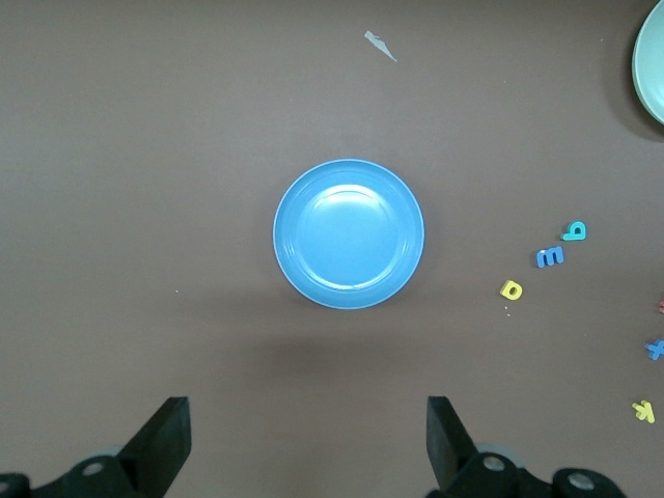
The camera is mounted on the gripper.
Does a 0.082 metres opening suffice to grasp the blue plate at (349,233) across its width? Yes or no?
no

